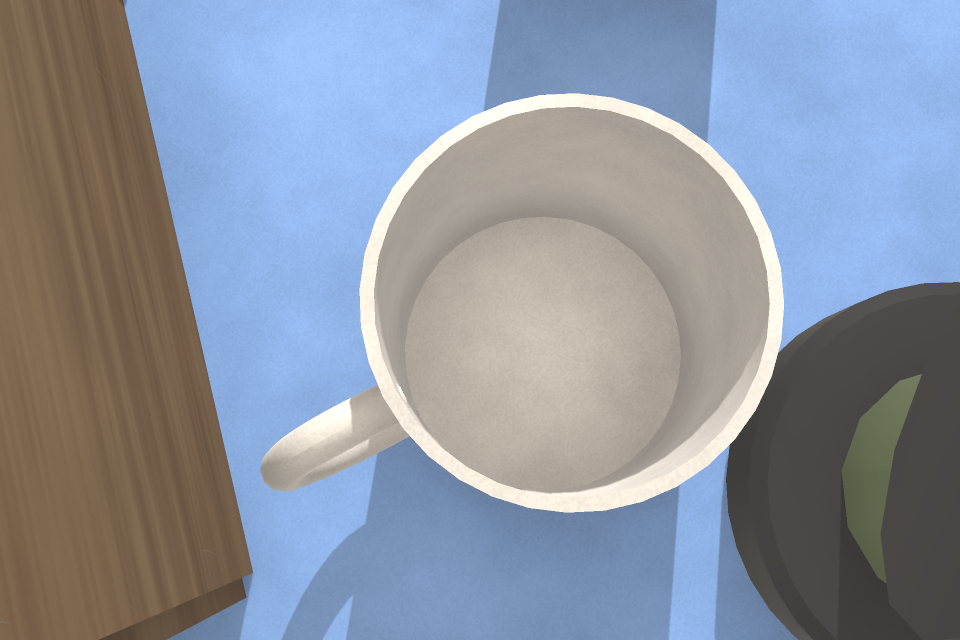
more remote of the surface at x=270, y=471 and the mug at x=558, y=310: The mug at x=558, y=310
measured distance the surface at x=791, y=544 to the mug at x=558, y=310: 0.094 meters
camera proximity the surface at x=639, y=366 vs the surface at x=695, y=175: The surface at x=695, y=175
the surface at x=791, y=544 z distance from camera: 0.287 meters
